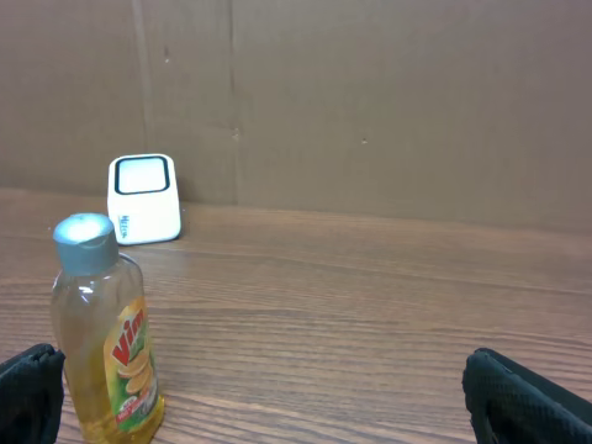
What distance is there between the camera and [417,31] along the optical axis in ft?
1.702

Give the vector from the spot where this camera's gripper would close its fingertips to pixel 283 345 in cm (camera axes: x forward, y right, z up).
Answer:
(27.0, -0.7, -7.8)

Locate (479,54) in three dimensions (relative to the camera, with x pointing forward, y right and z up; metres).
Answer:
(0.521, 0.233, 0.214)

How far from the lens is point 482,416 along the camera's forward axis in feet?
0.297

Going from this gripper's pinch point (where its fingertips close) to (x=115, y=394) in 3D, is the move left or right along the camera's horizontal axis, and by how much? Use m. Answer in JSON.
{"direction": "left", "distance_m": 0.106}

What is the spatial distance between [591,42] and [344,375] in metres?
0.497

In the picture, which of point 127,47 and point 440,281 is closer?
point 440,281

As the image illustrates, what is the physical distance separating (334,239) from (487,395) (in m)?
0.467

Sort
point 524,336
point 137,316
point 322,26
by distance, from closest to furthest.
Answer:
point 137,316, point 524,336, point 322,26

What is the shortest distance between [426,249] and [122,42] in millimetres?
523

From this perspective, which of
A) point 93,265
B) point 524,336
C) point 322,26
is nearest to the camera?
point 93,265

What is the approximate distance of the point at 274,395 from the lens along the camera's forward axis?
12.37 inches

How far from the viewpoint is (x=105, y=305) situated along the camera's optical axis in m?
0.219

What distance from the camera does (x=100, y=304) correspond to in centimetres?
21.8

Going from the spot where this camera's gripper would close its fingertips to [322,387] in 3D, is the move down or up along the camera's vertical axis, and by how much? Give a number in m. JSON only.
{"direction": "down", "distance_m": 0.099}

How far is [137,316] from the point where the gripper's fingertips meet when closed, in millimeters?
170

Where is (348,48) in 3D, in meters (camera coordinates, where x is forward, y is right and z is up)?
(0.537, 0.069, 0.232)

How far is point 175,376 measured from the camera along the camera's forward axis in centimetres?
32.6

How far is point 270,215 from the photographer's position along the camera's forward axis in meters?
0.623

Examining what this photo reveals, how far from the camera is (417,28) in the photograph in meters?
0.517

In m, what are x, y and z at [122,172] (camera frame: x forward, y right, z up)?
(0.541, -0.241, 0.069)

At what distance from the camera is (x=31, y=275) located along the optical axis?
449mm

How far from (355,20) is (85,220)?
1.467ft

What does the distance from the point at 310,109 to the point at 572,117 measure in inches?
13.56

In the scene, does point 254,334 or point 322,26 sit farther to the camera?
point 322,26

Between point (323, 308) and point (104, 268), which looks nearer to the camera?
point (104, 268)

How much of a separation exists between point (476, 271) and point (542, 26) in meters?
0.310
